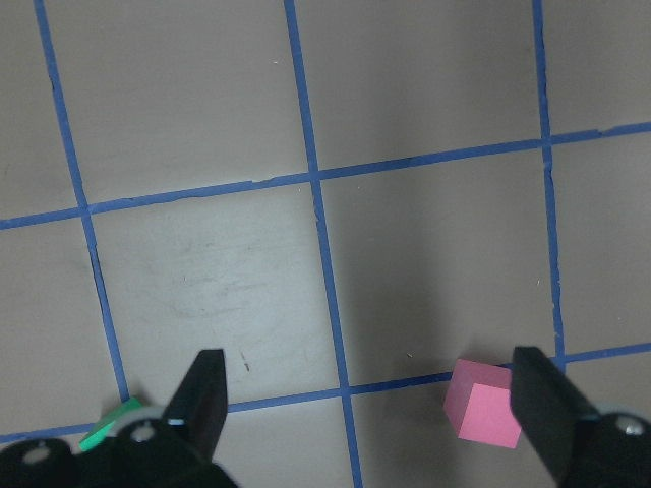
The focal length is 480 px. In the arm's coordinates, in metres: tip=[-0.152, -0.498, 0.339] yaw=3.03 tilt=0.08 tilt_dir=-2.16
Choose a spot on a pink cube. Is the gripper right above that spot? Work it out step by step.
Pink cube: pixel (478, 399)
Going straight down, the gripper lands at: (340, 236)
Gap right in the picture ≈ 0.130 m
Gap up in the picture ≈ -0.156 m
Picture right, in the arm's axes = (cos(yaw), sin(yaw)) = (cos(3.03), sin(3.03)) = (-0.994, 0.111)
Picture up, in the arm's axes = (-sin(yaw), cos(yaw)) = (-0.111, -0.994)
Move = gap right × picture right + gap up × picture up = 0.130 × (-0.994, 0.111) + (-0.156) × (-0.111, -0.994) = (-0.112, 0.169) m
New position = tip + move = (-0.152, -0.498) + (-0.112, 0.169) = (-0.264, -0.329) m
Distance to move = √((-0.112)² + 0.169²) = 0.203 m
Lined up (within 0.02 m)? 0.203 ≥ 0.02, so no
